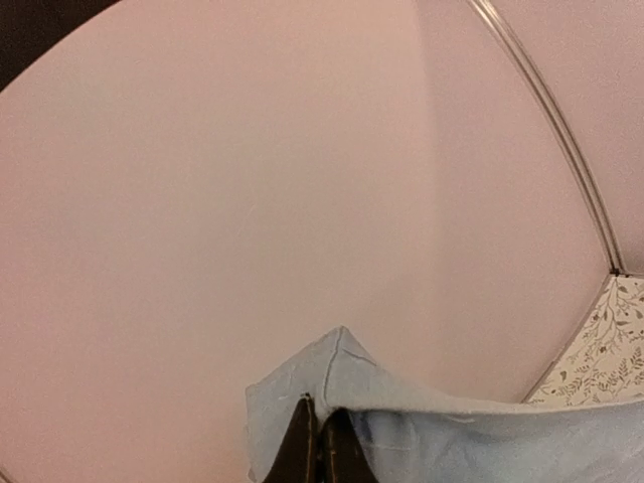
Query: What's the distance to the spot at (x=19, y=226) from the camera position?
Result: About 33.4 cm.
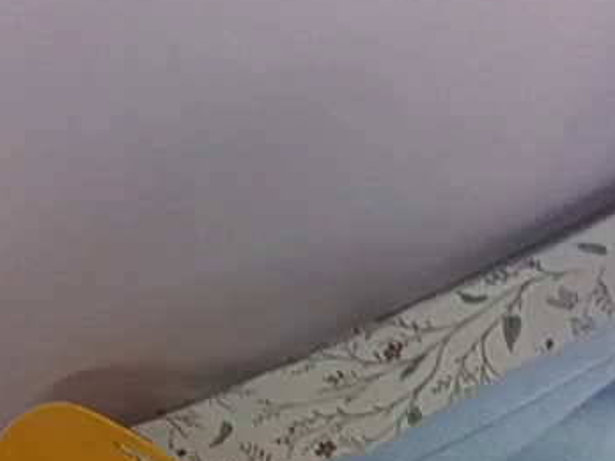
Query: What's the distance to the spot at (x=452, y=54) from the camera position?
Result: About 36.4 cm.
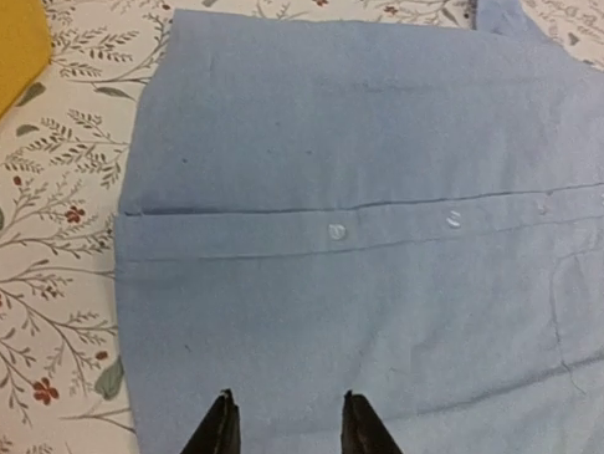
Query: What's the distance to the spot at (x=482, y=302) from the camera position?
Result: About 28.3 cm.
